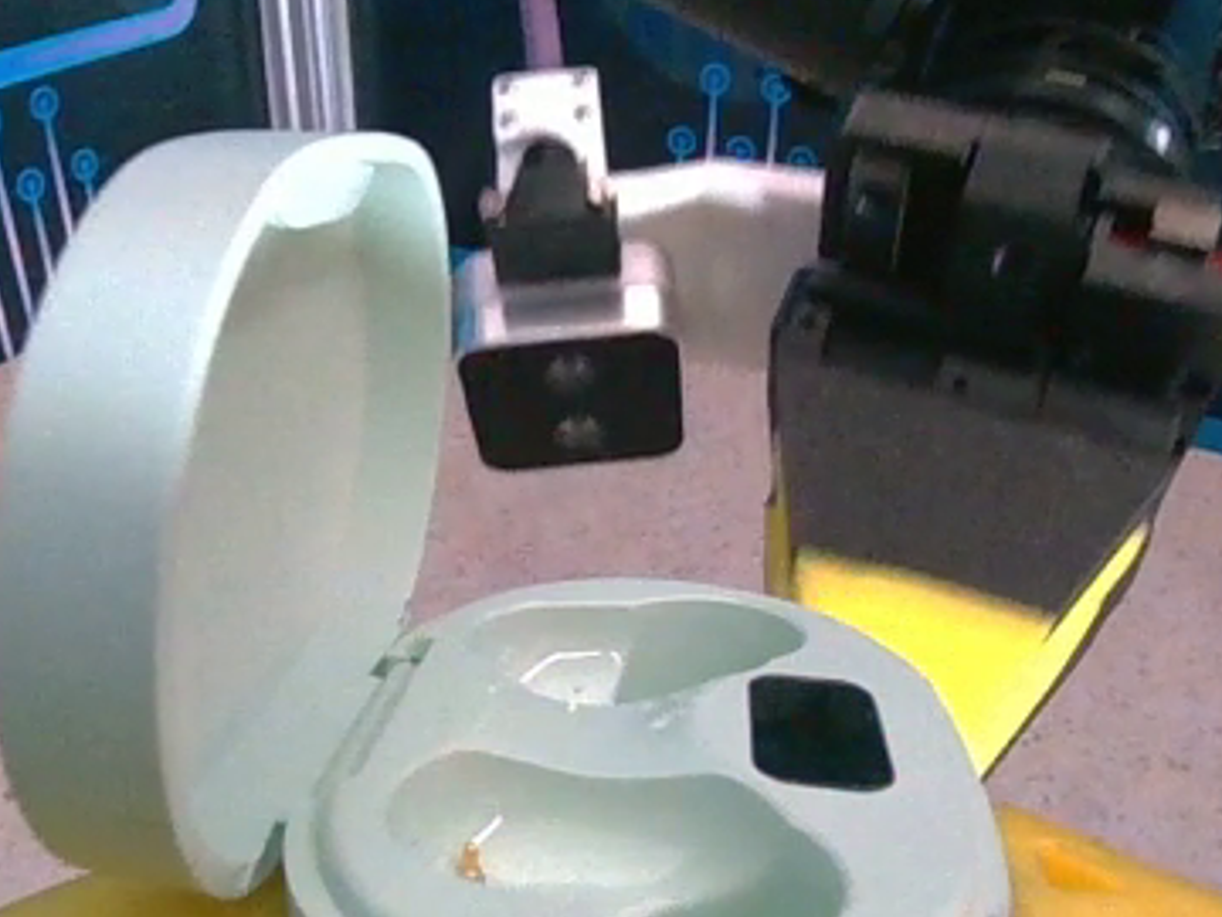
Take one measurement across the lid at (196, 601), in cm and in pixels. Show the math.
Physical span ≈ 3.6 cm
Edge pixels: (153, 878), (271, 133)
Span in pixels = √((271 - 153)² + (878 - 133)²) = 754 px
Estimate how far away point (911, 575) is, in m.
0.18
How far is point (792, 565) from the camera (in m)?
0.18
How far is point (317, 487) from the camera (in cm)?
9.5
